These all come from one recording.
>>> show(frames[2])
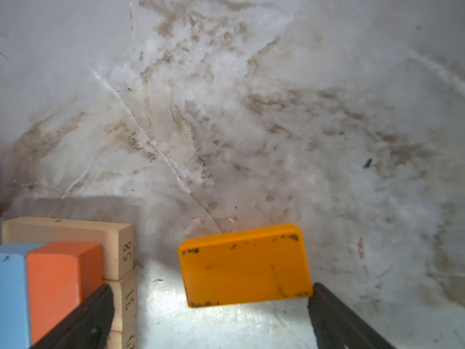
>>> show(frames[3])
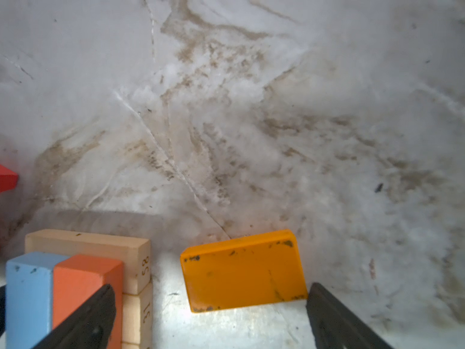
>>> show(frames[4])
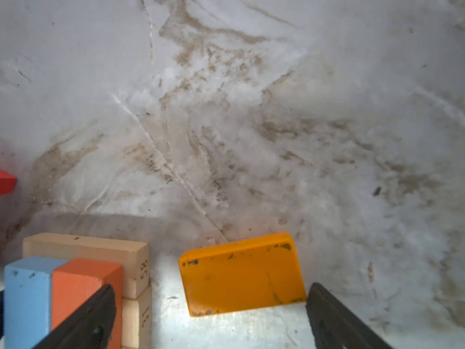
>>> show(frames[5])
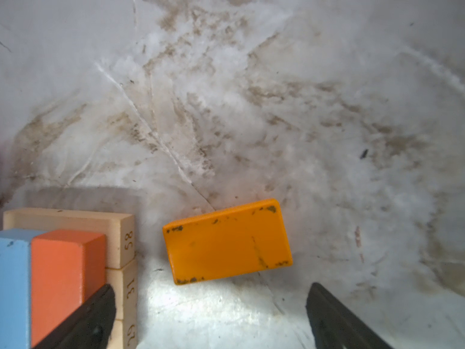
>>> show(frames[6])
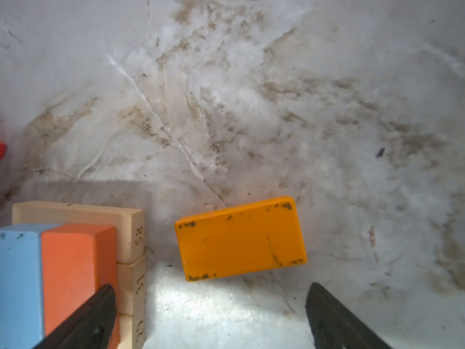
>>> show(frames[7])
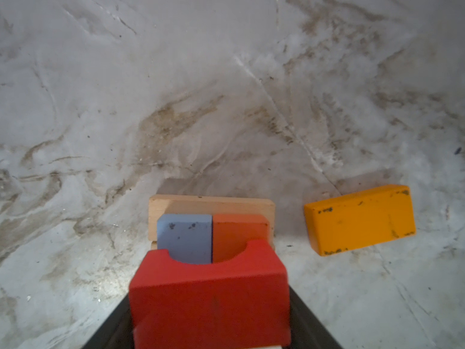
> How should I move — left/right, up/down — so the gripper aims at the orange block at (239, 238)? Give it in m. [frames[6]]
right 0.014 and up 0.022
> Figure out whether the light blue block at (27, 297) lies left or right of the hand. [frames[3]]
left
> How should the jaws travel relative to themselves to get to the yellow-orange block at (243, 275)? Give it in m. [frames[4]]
right 0.016, up 0.005 and forward 0.006
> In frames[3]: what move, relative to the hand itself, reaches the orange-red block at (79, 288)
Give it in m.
left 0.062, up 0.001 and forward 0.003
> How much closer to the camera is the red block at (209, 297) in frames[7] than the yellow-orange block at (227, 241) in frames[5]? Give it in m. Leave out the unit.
0.021
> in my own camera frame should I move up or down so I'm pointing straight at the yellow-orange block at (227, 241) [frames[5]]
up
